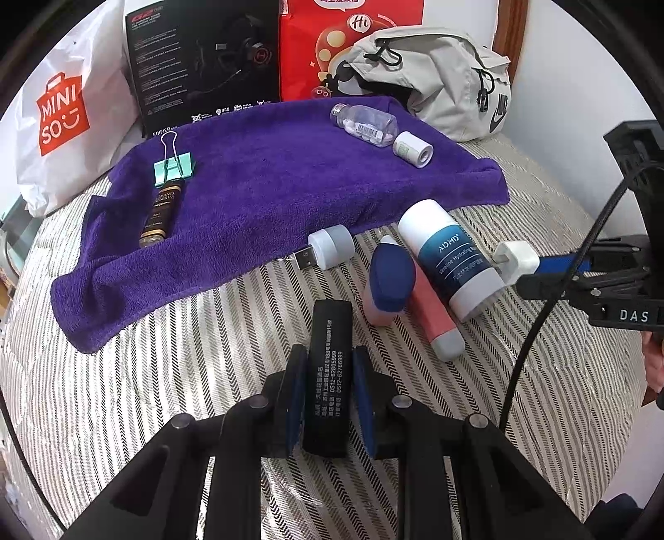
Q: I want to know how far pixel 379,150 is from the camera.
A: 24.0 centimetres.
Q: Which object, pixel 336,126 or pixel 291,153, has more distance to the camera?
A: Pixel 336,126.
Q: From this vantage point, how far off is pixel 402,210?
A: 17.0 centimetres.
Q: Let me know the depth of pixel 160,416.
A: 10.2 centimetres.
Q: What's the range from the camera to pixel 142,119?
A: 23.3 centimetres.
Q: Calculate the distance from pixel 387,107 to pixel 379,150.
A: 9.3 centimetres.
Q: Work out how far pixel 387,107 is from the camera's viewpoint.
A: 26.4 centimetres.
